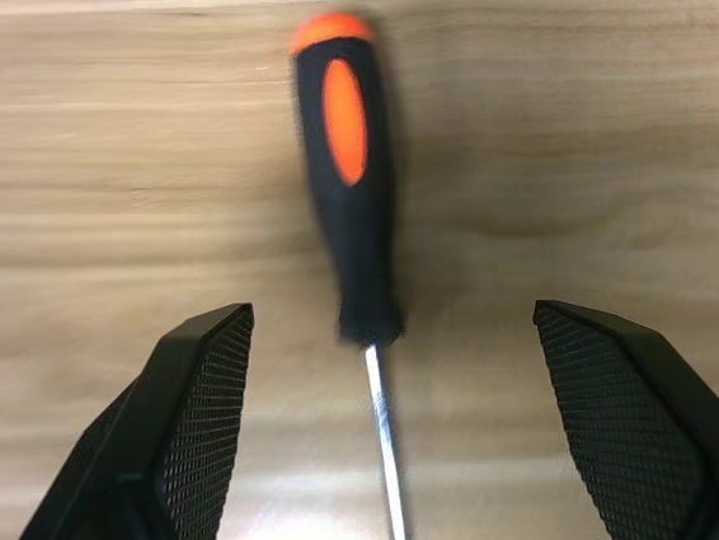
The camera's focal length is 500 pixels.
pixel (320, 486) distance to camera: 144 mm
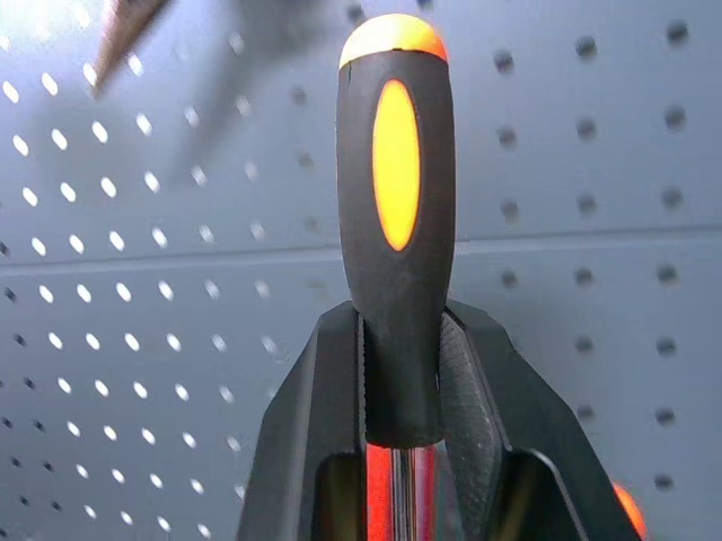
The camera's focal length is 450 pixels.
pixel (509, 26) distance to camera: 143 mm
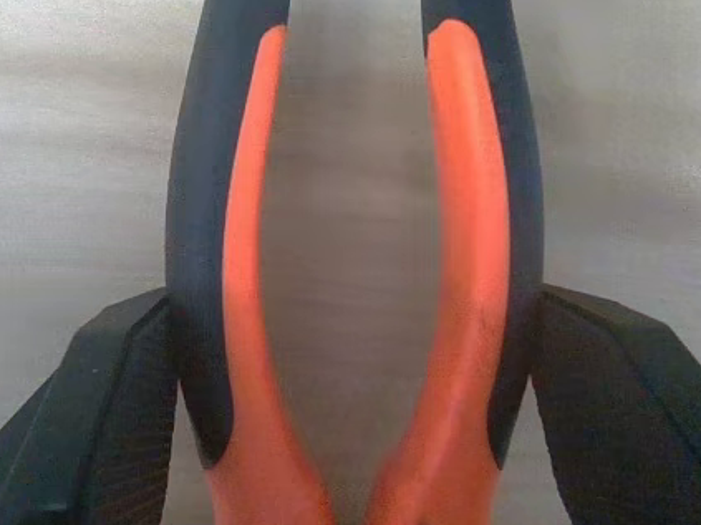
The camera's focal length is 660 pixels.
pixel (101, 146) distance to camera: 113 mm
